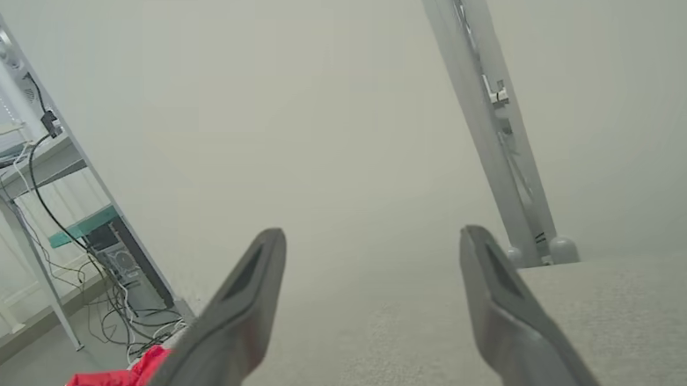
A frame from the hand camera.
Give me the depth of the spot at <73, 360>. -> ~77.6 inches
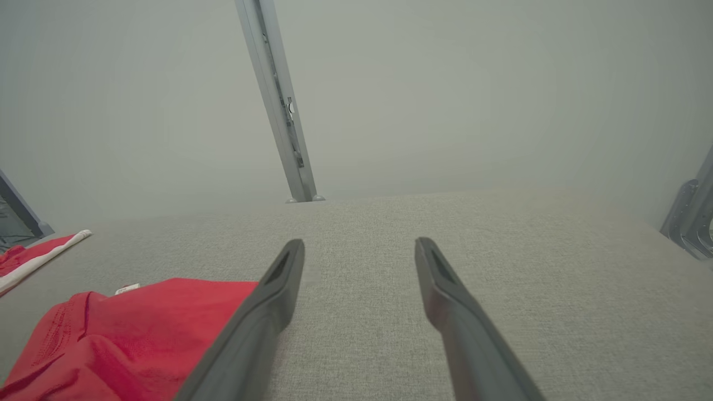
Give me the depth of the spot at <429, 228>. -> ~13.6 inches
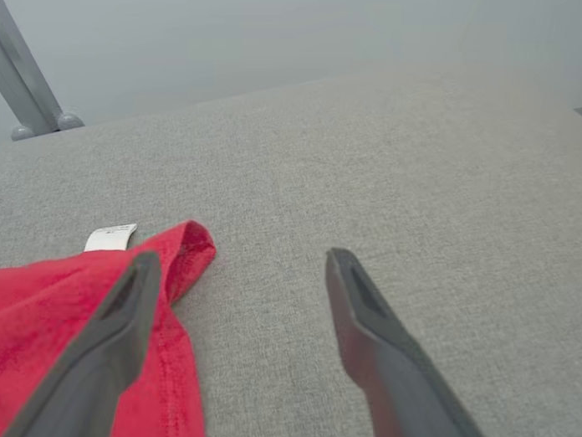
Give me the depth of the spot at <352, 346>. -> ~3.4 inches
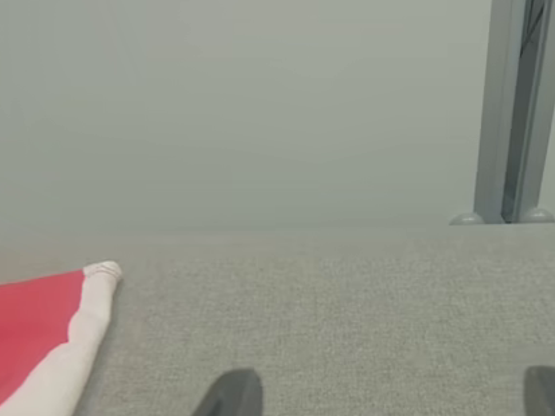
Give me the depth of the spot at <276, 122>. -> ~26.9 inches
